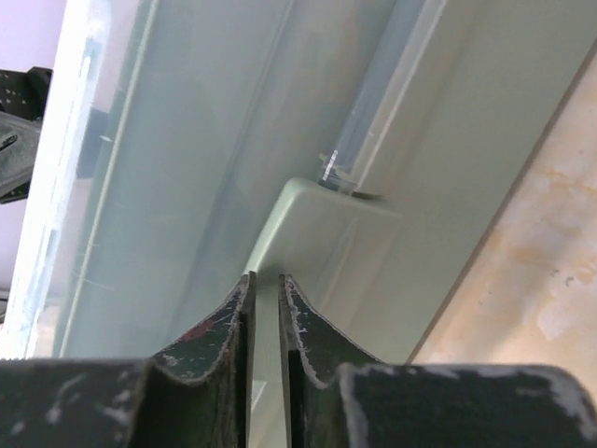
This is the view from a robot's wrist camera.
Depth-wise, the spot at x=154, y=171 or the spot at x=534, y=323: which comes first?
spot at x=154, y=171
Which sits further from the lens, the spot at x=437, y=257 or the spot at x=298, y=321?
spot at x=437, y=257
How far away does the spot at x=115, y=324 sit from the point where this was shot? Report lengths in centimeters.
15.8
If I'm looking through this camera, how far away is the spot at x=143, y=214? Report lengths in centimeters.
14.2
